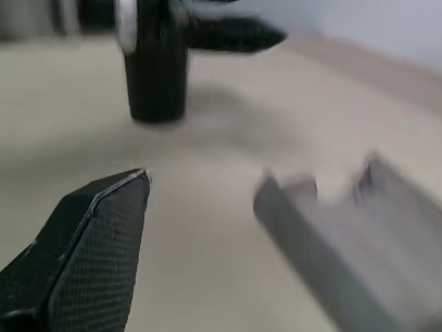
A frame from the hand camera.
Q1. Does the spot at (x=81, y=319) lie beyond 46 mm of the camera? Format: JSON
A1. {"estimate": true}

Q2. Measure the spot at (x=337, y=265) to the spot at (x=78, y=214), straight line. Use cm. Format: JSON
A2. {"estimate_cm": 20.0}

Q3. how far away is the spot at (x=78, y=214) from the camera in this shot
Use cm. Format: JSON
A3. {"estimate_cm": 7.3}

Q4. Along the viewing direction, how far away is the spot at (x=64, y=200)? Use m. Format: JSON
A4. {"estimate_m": 0.078}

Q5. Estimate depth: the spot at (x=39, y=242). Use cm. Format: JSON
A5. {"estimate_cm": 6.9}

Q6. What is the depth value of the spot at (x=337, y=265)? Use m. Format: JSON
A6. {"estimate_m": 0.244}

